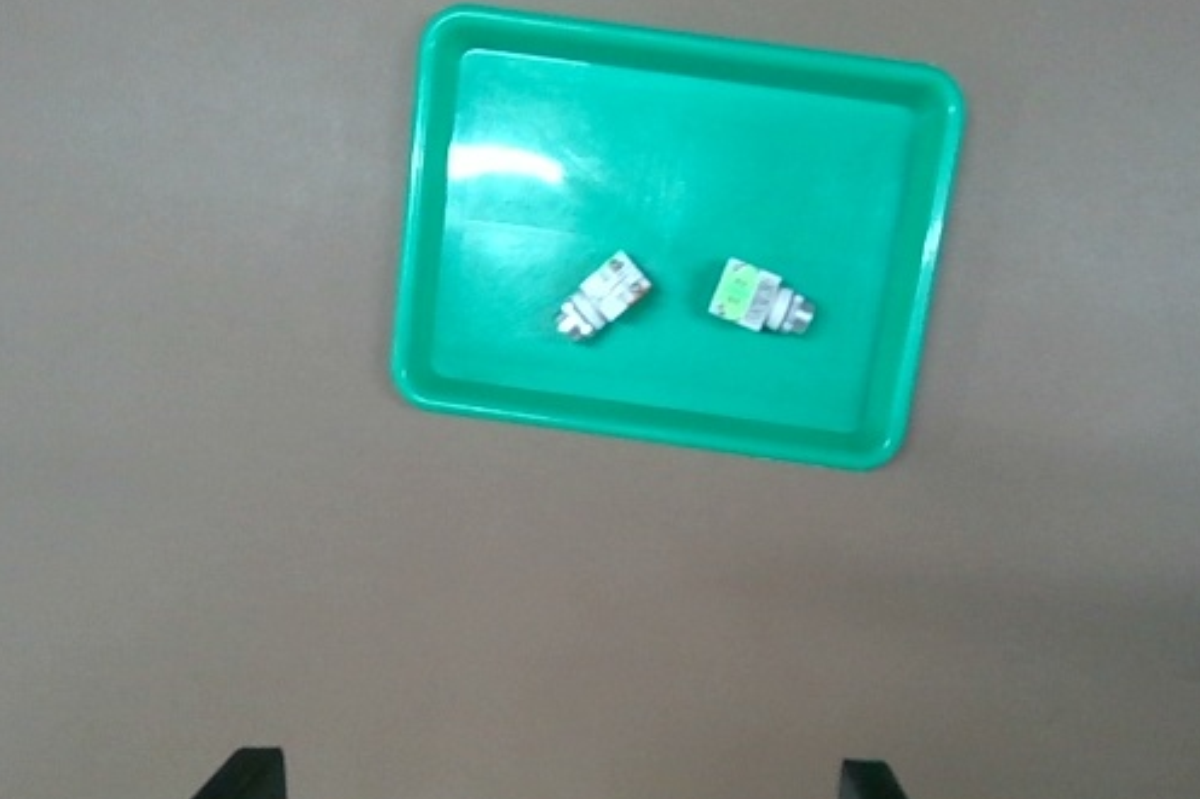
> With the gripper opened to 640 millimetres, will the green tray at (574, 144) fit between the fingers?
Yes
